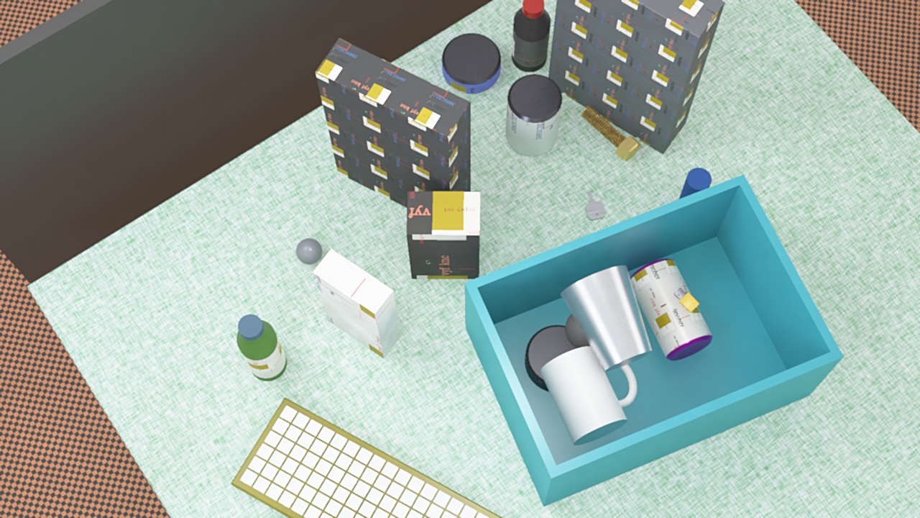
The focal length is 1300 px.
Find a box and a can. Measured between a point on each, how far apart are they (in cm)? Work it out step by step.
Box: pixel (443, 234), depth ≈ 162.0 cm
Can: pixel (668, 311), depth ≈ 167.4 cm
Offset across the image ≈ 30.5 cm
Depth offset = 167.4 − 162.0 = 5.4 cm
Distance = √(offset across the image² + depth offset²) = √(30.5² + 5.4²) = 31.0 cm
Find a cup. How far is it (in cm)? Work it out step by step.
Pixel: (609, 316)
Edges: (591, 275), (627, 364)
Span in pixels = √((627 − 591)² + (364 − 275)²) = 96 px
True span ≈ 11.6 cm
Depth = focal length × true span ÷ span in pixels = 1300 × 11.6 ÷ 96 = 157.1 cm
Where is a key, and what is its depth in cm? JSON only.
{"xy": [594, 208], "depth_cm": 179.8}
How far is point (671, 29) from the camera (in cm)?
156.3
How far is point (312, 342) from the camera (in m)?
1.733
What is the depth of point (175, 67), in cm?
176.2
